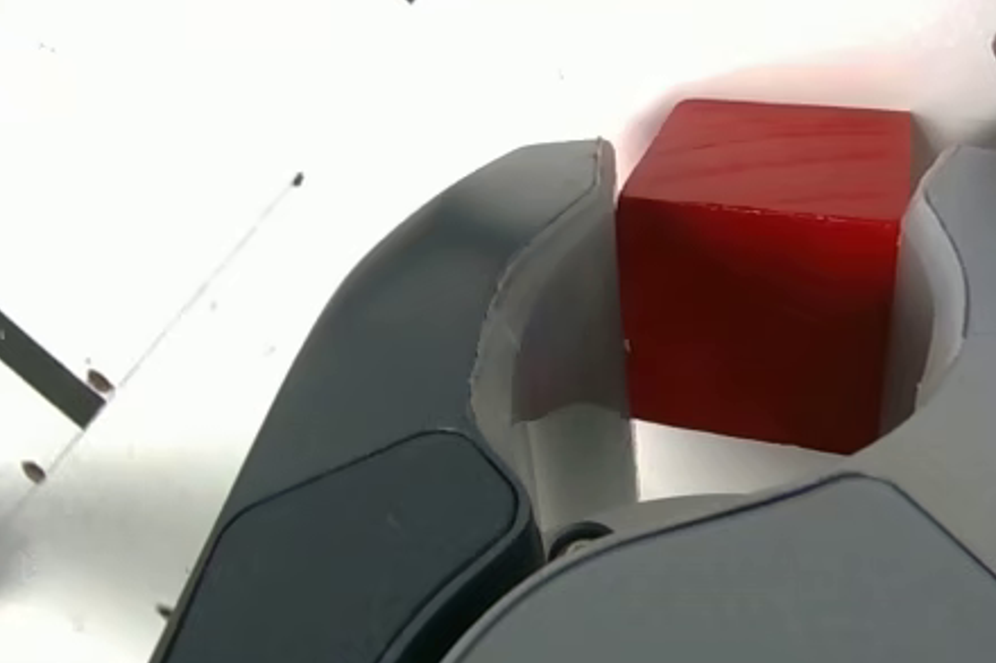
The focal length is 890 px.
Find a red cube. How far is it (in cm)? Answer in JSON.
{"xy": [770, 268], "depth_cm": 11.8}
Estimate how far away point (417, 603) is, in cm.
6.3
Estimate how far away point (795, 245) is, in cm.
11.6
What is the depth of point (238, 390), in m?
0.234
